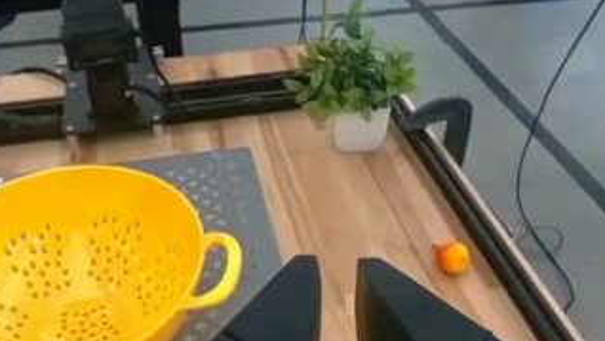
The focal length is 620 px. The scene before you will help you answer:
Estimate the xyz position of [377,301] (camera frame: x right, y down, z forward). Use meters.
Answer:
(0.011, 0.019, 0.090)

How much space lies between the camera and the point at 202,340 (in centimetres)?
37.2

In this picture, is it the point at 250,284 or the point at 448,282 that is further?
the point at 448,282

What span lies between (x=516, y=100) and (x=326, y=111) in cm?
202.1

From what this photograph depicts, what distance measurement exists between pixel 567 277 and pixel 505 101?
0.937m

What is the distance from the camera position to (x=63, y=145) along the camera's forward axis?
77.0cm

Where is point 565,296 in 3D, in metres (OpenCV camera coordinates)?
(0.727, 0.347, 1.712)

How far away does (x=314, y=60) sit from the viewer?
0.705 metres

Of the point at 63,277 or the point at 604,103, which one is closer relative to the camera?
the point at 63,277

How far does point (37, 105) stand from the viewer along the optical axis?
817 mm

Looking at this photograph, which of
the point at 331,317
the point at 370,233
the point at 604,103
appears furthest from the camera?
the point at 604,103

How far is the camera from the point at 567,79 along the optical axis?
2668 mm

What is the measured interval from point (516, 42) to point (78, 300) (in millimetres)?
2863

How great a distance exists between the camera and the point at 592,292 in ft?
5.665

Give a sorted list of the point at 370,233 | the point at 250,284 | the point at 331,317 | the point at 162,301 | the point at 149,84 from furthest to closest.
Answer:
the point at 149,84 > the point at 370,233 > the point at 331,317 > the point at 250,284 > the point at 162,301

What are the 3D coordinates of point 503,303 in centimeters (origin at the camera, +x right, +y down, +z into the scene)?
(19.1, 12.7, 59.1)

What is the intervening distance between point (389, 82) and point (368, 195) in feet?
0.427

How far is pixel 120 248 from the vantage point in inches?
15.26

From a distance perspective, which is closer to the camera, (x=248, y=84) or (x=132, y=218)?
(x=132, y=218)

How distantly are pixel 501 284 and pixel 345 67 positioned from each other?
284 mm

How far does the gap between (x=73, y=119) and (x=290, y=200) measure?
0.995ft

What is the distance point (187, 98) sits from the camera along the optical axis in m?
0.852

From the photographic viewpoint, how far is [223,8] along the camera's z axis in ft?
10.274
